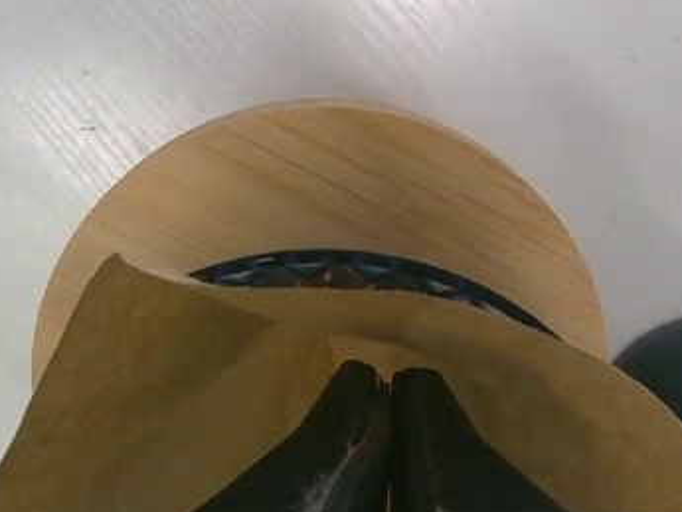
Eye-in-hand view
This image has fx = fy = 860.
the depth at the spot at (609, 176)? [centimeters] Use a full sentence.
In this image, the depth of the spot at (609, 176) is roughly 30.8 cm.
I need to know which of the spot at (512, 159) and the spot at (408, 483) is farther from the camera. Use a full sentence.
Of the spot at (512, 159) and the spot at (408, 483), the more remote from the camera is the spot at (512, 159).
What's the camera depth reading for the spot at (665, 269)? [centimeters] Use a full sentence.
The picture puts the spot at (665, 269) at a depth of 31.9 cm.
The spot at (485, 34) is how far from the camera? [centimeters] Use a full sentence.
From the lens, the spot at (485, 34) is about 29.3 cm away.
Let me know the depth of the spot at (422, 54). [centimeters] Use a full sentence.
From the viewpoint of this photo, the spot at (422, 54) is 29.4 cm away.
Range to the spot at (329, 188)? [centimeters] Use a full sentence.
The spot at (329, 188) appears at a camera distance of 16.3 cm.
